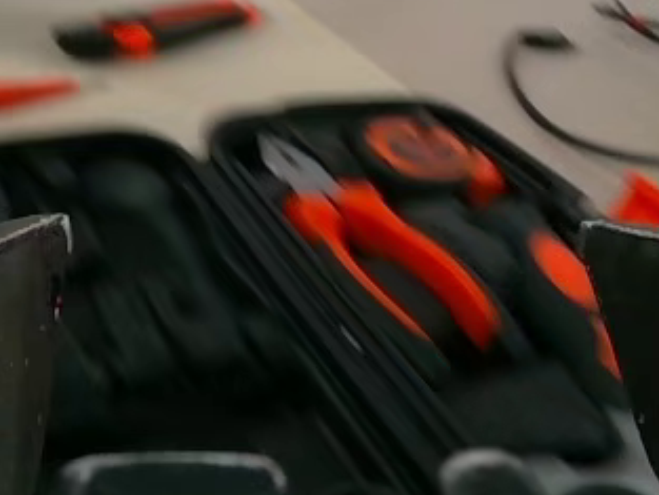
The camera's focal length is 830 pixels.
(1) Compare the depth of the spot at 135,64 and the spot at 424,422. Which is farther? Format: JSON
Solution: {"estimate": "spot at 135,64"}
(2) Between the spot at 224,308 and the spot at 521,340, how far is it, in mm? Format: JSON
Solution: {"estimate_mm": 99}
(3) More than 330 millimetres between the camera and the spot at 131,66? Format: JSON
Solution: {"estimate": true}
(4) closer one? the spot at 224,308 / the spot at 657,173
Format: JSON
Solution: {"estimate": "spot at 224,308"}
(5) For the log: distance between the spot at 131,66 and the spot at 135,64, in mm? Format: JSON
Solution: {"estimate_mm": 4}
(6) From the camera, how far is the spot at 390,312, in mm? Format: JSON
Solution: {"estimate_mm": 273}
